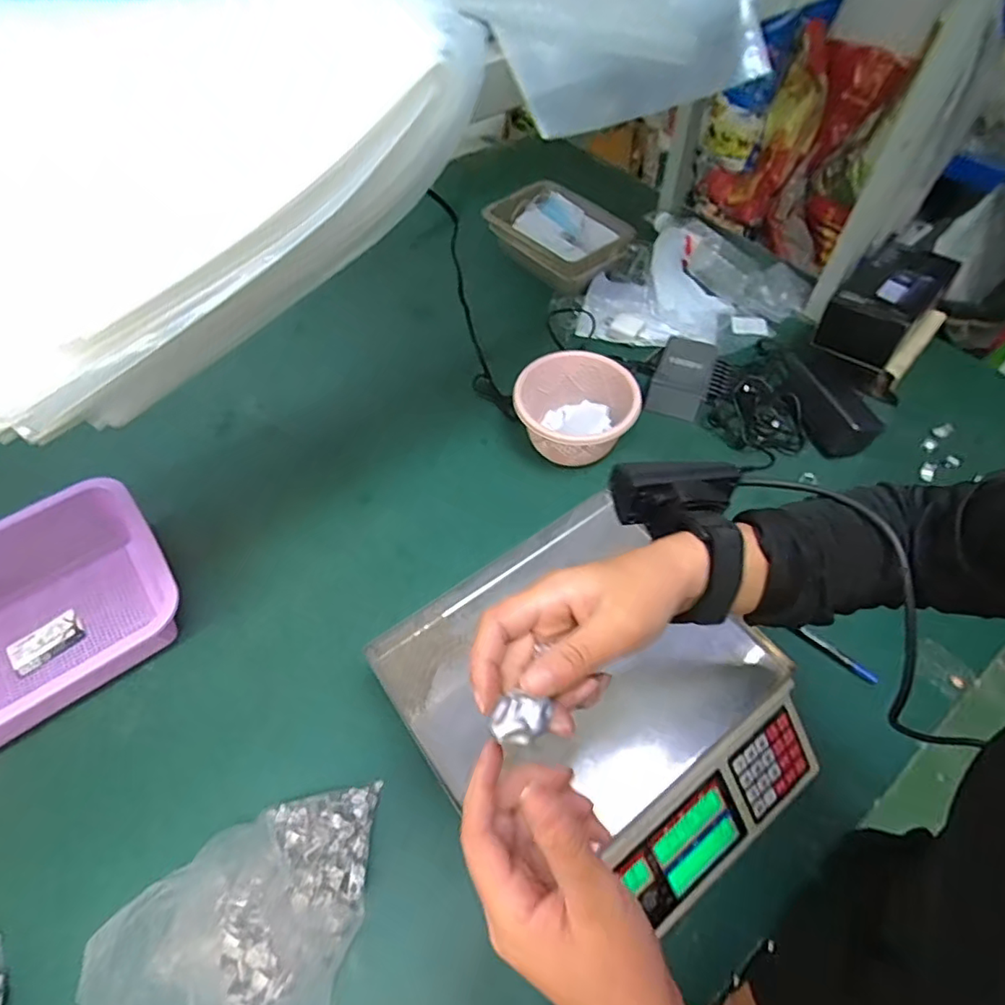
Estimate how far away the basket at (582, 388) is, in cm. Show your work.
Edges: (512, 404), (642, 404)
Real size ≈ 16.7 cm
Size in the image = 642 − 512 = 130 px
Focal length ≈ 570 px
Distance from the camera = focal length × real size ÷ size in the image = 570 × 16.7 ÷ 130 = 73.2 cm
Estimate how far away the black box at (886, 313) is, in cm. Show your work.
Edges: (927, 251), (839, 357)
Real size ≈ 19.1 cm
Size in the image = √((927 − 839)² + (357 − 251)²) = 138 px
Distance from the camera = focal length × real size ÷ size in the image = 570 × 19.1 ÷ 138 = 78.9 cm
